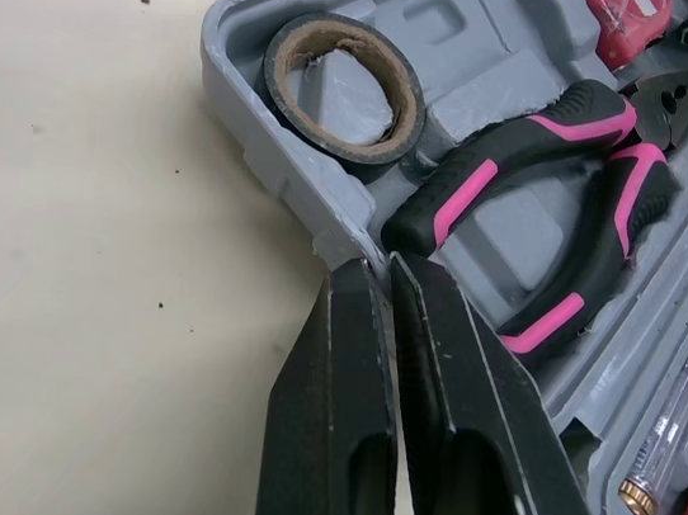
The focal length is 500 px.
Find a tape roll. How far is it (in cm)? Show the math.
Pixel: (314, 34)
Edge pixels: (284, 26), (408, 150)
Span in pixels = sqrt((408 - 284)^2 + (150 - 26)^2) = 175 px
Actual span ≈ 4.0 cm
Depth = focal length * actual span / span in pixels = 500 * 4.0 / 175 = 11.4 cm
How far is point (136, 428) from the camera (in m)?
0.094
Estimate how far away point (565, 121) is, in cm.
13.9
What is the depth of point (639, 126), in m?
0.159
